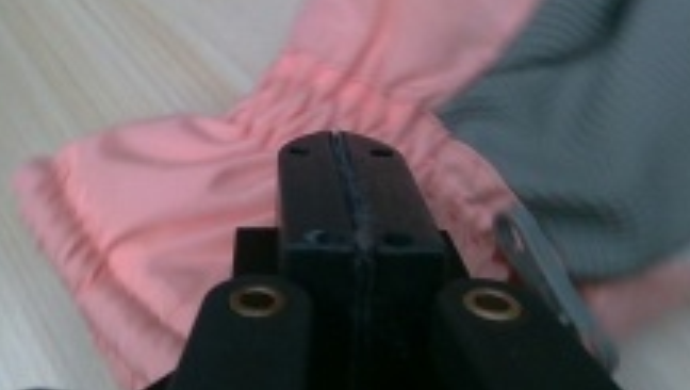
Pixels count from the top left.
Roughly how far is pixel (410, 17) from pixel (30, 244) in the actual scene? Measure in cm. 10.2 cm
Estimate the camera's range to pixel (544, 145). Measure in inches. 5.6 in
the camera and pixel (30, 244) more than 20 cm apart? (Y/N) N
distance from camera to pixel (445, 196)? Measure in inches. 5.1 in
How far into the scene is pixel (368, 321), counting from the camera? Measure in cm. 8.0 cm
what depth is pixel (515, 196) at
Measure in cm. 13.0 cm
